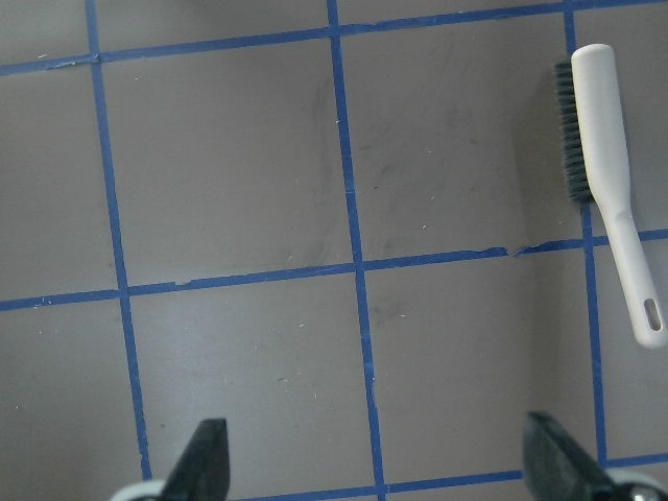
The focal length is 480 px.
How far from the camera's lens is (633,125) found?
0.489m

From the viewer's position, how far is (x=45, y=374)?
0.505 metres

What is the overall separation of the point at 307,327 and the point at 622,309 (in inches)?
12.90

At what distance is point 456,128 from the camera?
48.9 centimetres

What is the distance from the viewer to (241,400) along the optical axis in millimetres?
507

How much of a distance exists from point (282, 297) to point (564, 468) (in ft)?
1.304

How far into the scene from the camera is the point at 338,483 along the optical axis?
513mm

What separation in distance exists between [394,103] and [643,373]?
383 mm

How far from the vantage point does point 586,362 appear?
0.505 metres

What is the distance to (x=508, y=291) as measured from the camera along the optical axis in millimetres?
500

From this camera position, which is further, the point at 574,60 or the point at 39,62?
the point at 39,62

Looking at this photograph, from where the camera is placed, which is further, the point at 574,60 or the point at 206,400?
the point at 206,400

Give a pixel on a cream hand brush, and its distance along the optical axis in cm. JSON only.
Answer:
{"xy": [605, 157], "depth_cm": 43.7}

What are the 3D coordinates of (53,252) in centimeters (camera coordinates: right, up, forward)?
(-28.9, 0.0, 49.7)

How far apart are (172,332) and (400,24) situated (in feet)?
1.274

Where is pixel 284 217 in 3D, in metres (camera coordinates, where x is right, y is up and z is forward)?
(-0.052, 0.035, 0.495)

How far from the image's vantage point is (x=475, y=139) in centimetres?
49.0
